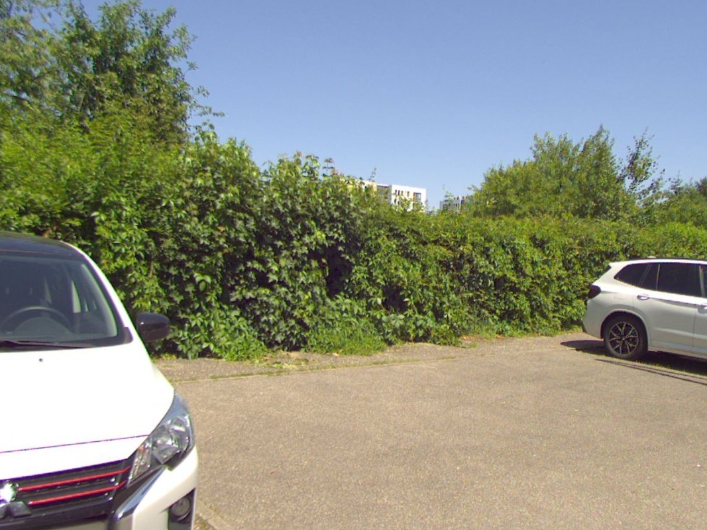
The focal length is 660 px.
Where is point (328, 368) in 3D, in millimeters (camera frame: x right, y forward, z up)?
(-298, 7863, -1193)

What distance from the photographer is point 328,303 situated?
9927 mm

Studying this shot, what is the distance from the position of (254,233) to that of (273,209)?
438 mm

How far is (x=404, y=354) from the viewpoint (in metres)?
9.35

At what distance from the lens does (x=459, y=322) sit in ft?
37.6

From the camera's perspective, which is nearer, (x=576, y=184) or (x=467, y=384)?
(x=467, y=384)

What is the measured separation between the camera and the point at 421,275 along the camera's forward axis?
34.5ft

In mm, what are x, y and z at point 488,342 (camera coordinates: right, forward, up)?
(2285, 11081, -1267)

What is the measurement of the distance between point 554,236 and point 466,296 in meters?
2.64

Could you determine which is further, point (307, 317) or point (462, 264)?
point (462, 264)

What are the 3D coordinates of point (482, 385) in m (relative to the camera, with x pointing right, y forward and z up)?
(1.48, 7.45, -1.33)

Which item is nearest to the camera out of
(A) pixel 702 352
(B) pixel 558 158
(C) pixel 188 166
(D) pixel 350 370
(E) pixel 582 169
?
(D) pixel 350 370

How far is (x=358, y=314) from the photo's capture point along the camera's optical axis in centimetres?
1018

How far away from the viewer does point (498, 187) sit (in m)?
19.3

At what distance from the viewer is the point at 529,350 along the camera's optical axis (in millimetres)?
10406

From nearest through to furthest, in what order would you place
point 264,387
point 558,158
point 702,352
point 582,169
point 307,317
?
1. point 264,387
2. point 307,317
3. point 702,352
4. point 582,169
5. point 558,158

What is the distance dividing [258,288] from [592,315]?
5.86 m

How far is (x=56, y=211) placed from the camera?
716cm

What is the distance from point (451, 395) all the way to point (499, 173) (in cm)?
1329

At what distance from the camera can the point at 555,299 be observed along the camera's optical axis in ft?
45.6

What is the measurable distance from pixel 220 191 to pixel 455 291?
4780 millimetres

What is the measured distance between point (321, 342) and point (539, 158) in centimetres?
1224

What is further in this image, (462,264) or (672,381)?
(462,264)
